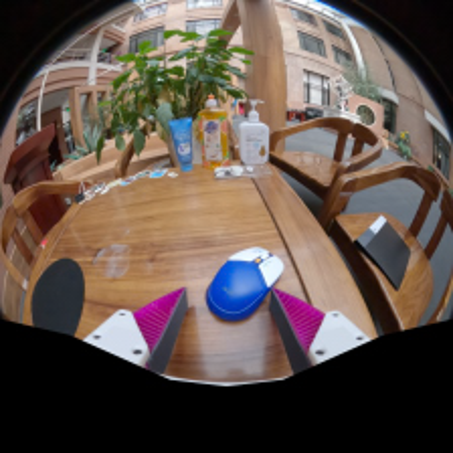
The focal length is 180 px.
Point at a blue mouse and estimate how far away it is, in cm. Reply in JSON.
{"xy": [239, 286], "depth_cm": 17.2}
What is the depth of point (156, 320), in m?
0.102
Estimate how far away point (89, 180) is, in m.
0.625
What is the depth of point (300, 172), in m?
0.872
